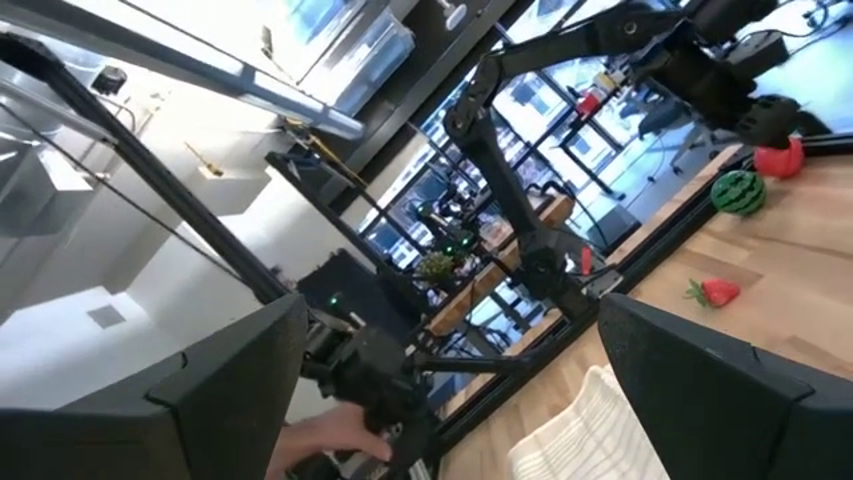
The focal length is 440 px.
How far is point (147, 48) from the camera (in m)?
1.832
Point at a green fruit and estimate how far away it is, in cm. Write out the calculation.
Pixel: (739, 192)
Endpoints: (738, 171), (738, 214)
Span in pixels = 214 - 171 = 43 px
True span ≈ 5.7 cm
Distance = focal length × true span / span in pixels = 440 × 5.7 / 43 = 58.3 cm
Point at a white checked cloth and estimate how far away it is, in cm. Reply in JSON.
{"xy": [591, 446], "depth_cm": 45.3}
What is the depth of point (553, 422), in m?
0.538
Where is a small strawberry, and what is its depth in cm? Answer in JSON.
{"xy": [715, 294], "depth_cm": 48.7}
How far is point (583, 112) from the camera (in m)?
3.708
